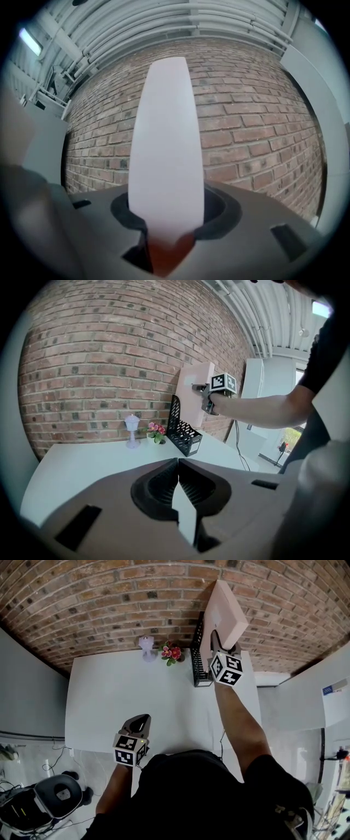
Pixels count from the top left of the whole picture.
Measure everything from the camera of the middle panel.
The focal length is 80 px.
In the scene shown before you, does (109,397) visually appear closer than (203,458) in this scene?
Yes

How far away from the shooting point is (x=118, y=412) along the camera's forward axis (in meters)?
0.403

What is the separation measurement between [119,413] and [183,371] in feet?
1.501

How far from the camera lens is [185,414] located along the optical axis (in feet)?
1.480

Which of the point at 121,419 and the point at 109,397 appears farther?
the point at 121,419

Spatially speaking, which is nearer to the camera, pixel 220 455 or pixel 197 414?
pixel 197 414

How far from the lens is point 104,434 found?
39.1 cm

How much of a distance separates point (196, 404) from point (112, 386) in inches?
17.18

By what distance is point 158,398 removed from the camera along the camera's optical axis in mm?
505

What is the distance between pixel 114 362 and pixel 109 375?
75 millimetres

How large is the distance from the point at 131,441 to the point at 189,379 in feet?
1.588

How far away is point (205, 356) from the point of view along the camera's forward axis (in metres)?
0.575

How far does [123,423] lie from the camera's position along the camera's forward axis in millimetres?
439

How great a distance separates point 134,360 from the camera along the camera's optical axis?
13.99 inches

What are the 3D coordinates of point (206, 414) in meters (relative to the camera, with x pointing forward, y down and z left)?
(0.821, -0.047, -0.314)

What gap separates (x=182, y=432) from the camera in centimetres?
46.4

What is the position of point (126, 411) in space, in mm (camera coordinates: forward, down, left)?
(427, -41, 280)
